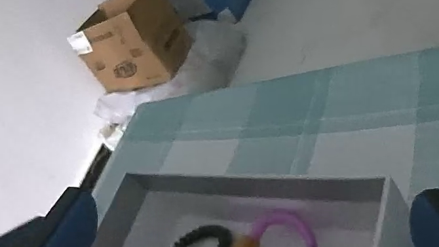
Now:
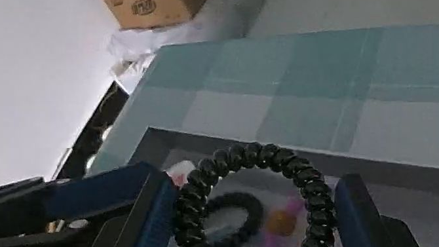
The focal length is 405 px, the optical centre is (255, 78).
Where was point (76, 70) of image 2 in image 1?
[66, 134]
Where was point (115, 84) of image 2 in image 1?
[104, 146]
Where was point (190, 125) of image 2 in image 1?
[165, 170]
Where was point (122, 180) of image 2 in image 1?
moved
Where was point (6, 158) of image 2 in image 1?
[3, 222]
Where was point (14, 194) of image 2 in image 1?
moved
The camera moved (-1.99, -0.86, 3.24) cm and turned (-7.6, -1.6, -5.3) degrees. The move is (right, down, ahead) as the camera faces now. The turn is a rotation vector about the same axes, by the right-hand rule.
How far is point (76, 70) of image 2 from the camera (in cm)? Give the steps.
In image 1: (66, 134)
Lens distortion: too large to triangulate
Depth ≈ 105.4 cm
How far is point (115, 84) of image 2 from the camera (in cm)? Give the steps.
In image 1: (104, 146)
Lens distortion: too large to triangulate
Depth ≈ 113.4 cm
